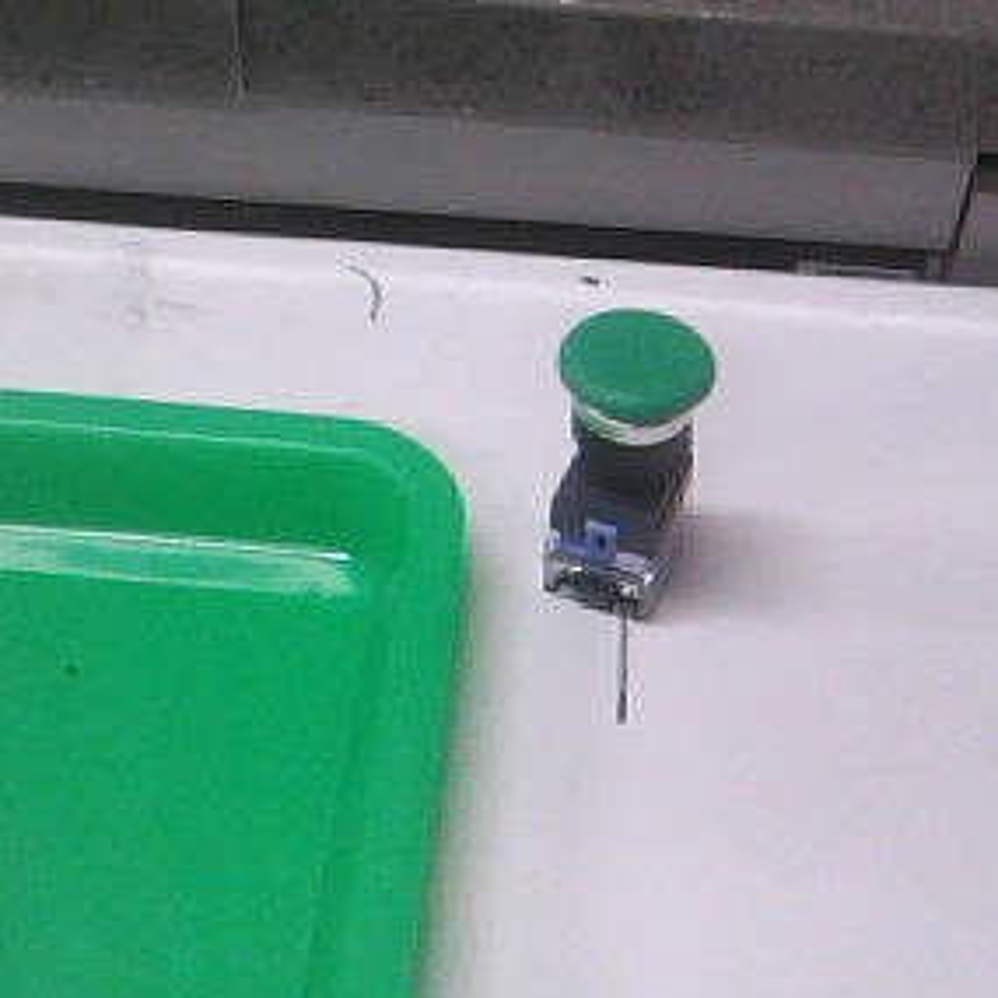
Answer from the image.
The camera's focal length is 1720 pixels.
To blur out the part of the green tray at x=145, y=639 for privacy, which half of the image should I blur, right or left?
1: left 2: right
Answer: 1: left
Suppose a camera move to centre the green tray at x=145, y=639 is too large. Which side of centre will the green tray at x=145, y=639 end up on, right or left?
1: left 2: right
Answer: 2: right
